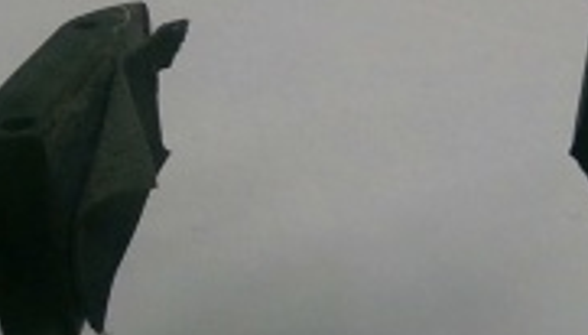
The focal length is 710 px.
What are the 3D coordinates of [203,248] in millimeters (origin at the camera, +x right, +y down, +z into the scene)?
(-19, 17, 150)

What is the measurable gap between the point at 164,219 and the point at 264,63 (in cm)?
5.5

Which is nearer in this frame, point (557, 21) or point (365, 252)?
point (365, 252)

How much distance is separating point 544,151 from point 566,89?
26 millimetres

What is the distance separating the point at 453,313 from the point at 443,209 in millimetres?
26

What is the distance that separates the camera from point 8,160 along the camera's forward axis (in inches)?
2.96

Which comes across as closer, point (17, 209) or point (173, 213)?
point (17, 209)

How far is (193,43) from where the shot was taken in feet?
0.63

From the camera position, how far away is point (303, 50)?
192 millimetres

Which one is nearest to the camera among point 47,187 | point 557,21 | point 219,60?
point 47,187

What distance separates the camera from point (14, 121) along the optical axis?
0.253ft

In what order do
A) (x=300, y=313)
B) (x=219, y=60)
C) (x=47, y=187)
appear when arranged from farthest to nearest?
1. (x=219, y=60)
2. (x=300, y=313)
3. (x=47, y=187)

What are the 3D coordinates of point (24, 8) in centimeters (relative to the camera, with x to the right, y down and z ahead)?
(-7.4, -4.4, 19.4)

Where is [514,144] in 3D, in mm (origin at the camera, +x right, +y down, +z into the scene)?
(56, -6, 175)

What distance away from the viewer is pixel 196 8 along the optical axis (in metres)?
0.20

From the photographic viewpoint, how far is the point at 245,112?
176 mm

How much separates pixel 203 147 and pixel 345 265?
0.145 feet

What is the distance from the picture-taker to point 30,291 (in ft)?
0.27

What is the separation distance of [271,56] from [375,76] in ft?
0.09

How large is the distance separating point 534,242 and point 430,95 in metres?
0.05

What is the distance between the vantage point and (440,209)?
0.528 feet

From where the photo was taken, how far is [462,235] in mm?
157

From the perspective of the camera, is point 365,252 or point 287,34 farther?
point 287,34
